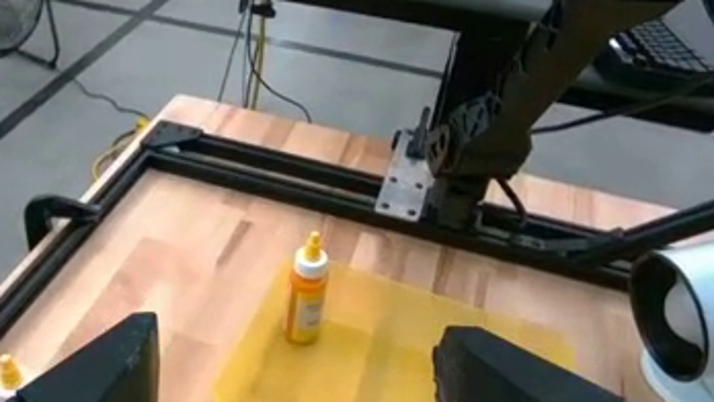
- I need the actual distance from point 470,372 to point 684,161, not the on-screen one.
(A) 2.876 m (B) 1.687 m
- A
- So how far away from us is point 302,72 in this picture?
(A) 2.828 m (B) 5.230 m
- A
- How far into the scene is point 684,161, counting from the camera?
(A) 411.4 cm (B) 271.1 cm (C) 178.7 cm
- B
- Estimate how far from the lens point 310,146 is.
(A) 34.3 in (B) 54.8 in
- A
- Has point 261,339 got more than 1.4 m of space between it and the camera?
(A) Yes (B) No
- B
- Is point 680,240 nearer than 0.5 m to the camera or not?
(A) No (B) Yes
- A
